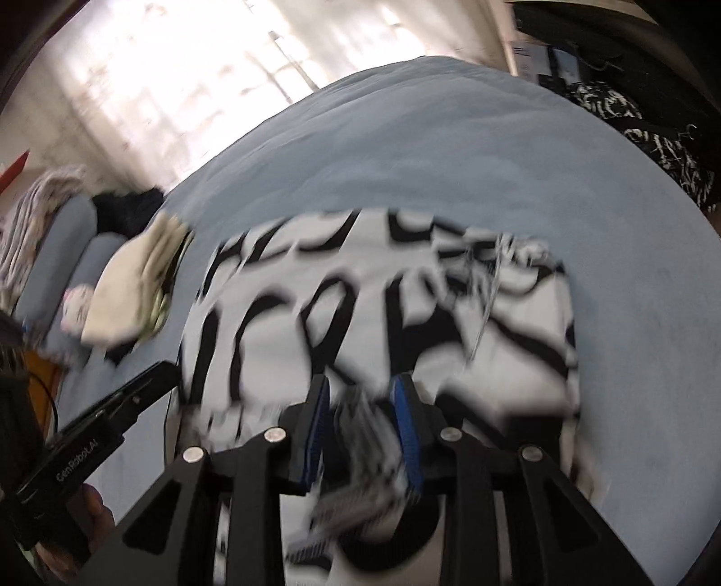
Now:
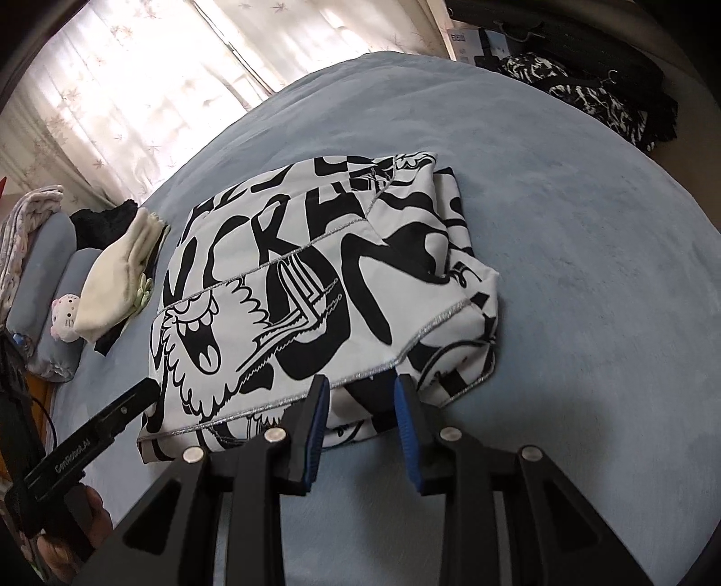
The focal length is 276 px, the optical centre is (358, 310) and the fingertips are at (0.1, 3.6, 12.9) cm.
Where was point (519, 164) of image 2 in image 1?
[635, 268]
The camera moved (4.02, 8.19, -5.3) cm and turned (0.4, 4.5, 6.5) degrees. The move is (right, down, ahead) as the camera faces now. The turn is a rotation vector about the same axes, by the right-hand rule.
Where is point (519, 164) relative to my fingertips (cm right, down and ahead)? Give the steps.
Match in image 1: (635, 268)
Lens distortion: too large to triangulate
Depth by eye: about 17.9 cm
Right of the camera: about 13.6 cm
Down from the camera: about -12.3 cm
From the fingertips = (right, down, depth) - fingertips = (13.6, -12.3, 17.9) - (0.1, 3.6, 12.9) = (13.5, -15.9, 5.0) cm
Between the fingers? no
